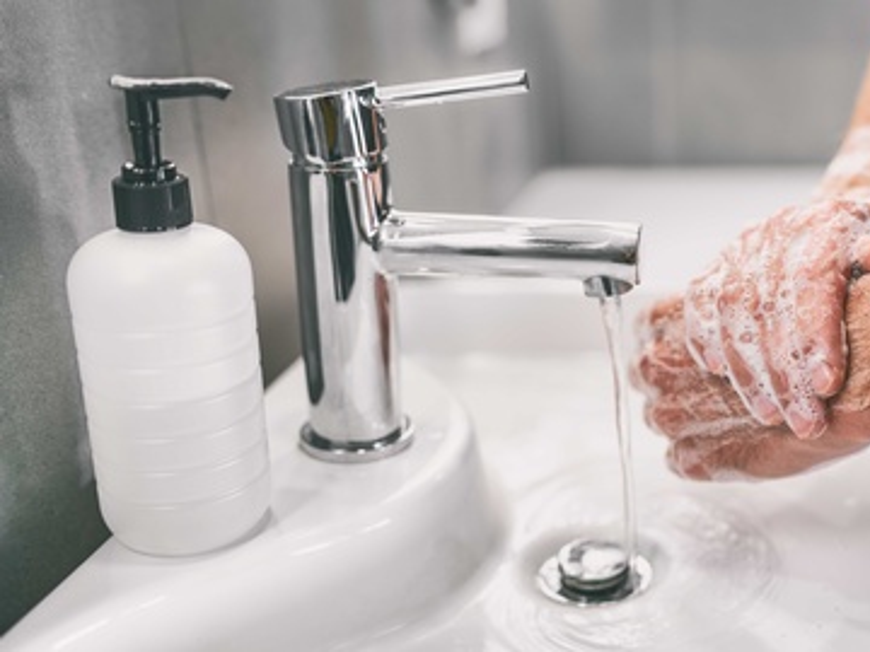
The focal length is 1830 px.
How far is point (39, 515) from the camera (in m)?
0.749
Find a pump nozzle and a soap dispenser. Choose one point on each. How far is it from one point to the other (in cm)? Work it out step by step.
Pump nozzle: at (148, 167), depth ≈ 70.6 cm
Soap dispenser: at (170, 356), depth ≈ 71.1 cm
Gap across the image ≈ 7.3 cm
Depth gap = 71.1 − 70.6 = 0.5 cm
Total distance = √(gap across the image² + depth gap²) = √(7.3² + 0.5²) = 7.3 cm
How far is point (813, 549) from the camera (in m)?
0.869
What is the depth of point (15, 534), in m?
0.737
